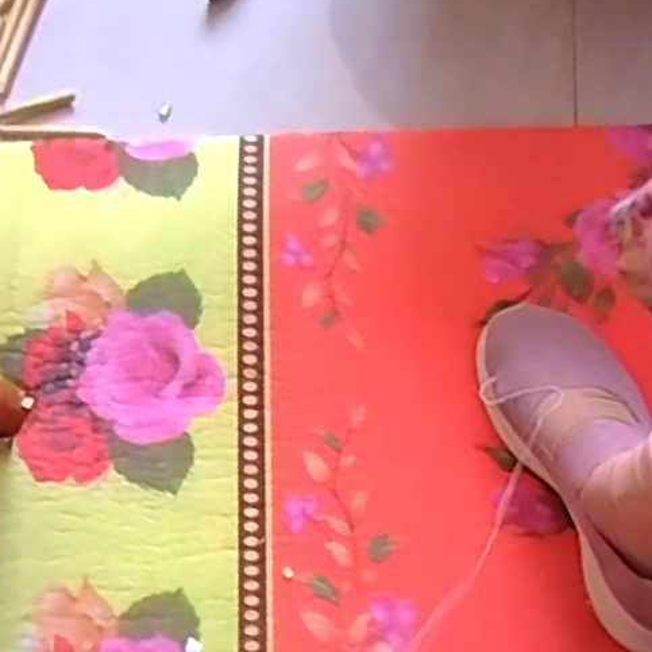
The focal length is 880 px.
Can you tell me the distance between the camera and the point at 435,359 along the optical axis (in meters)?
0.643

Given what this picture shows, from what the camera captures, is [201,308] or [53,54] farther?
[53,54]

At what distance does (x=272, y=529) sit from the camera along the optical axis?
609 mm

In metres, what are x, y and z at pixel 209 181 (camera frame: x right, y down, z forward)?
(-0.088, -0.108, 0.679)

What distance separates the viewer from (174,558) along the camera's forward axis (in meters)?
0.606

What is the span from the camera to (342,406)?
632 millimetres

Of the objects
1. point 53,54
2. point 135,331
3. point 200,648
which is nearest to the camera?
point 200,648

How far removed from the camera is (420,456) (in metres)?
0.627

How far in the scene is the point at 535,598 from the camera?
589mm

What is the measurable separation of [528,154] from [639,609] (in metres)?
0.347

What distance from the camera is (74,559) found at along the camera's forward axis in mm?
604

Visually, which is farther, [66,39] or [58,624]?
[66,39]

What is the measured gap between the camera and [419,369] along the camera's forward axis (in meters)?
0.640

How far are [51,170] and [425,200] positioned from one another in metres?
0.286

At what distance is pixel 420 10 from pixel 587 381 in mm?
371

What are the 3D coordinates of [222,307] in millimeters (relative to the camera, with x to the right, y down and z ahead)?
(-76, -13, 648)

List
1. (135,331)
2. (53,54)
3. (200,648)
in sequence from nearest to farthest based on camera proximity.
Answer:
(200,648) → (135,331) → (53,54)

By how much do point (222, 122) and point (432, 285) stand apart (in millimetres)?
229

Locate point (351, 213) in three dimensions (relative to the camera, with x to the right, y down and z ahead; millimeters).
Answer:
(19, -83, 668)

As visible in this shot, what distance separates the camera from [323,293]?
2.140ft

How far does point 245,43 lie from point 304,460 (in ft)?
1.156

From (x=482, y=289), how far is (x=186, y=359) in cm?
22.5

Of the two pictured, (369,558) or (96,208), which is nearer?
(369,558)
